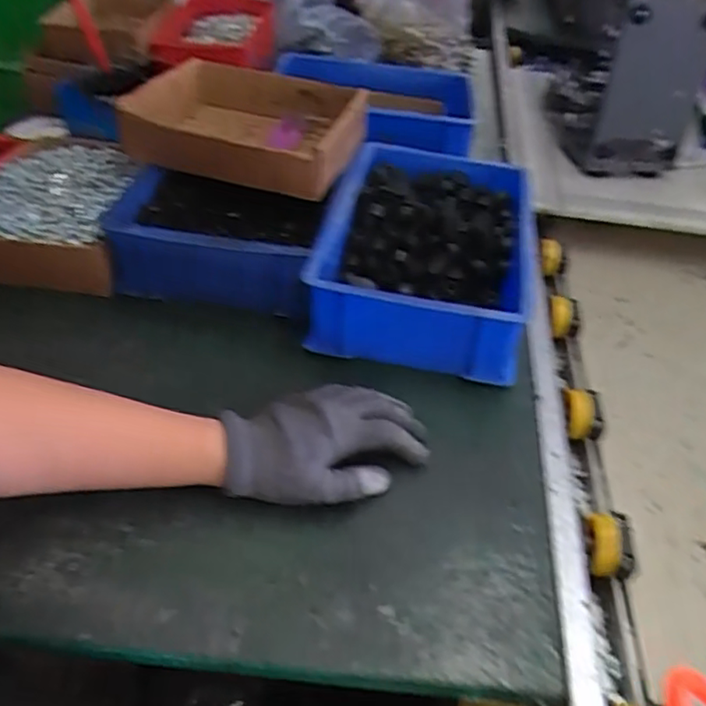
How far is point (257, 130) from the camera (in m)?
0.65
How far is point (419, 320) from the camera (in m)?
0.61
